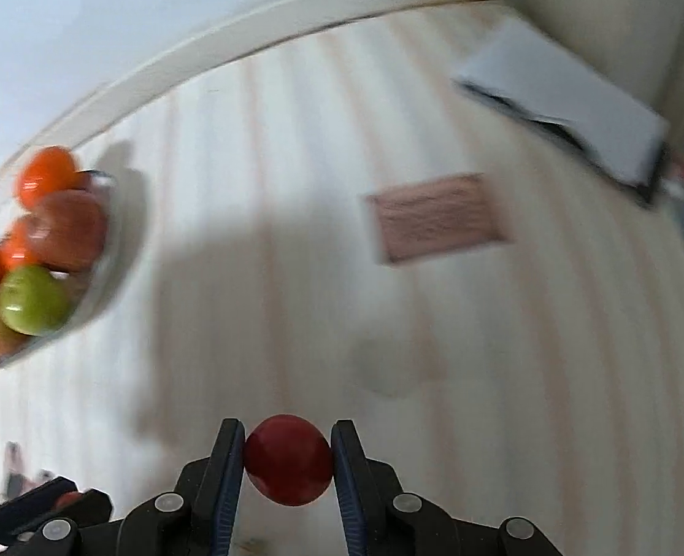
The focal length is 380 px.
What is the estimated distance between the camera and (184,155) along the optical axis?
0.925 ft

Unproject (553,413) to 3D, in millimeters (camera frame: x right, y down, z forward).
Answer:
(110, 63, 163)

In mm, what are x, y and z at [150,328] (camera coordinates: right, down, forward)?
(-128, 32, 231)

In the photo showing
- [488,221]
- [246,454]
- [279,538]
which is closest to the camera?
[246,454]

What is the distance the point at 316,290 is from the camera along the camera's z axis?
214mm

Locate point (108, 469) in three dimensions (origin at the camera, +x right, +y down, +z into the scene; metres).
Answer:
(-0.159, 0.129, 0.200)

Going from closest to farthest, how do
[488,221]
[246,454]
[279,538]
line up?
[246,454] < [279,538] < [488,221]

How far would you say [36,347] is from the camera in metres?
0.253

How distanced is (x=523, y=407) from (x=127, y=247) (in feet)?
0.949

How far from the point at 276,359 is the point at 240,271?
0.203ft

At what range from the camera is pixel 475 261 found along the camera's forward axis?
0.200 metres

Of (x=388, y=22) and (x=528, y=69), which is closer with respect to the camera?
(x=528, y=69)

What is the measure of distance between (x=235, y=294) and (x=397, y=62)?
0.219m

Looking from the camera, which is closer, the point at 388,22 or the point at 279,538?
the point at 279,538

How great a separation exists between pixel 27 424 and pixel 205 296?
0.722 feet

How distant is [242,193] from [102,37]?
0.227 metres

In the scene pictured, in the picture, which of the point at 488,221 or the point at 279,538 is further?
the point at 488,221

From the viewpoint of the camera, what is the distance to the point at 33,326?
0.204 metres

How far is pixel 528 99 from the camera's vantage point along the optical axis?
0.694 ft

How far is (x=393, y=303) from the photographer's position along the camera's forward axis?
0.201m

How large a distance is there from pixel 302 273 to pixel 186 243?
0.092 m

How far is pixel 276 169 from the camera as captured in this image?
0.826ft

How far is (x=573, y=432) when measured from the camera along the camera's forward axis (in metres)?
0.157
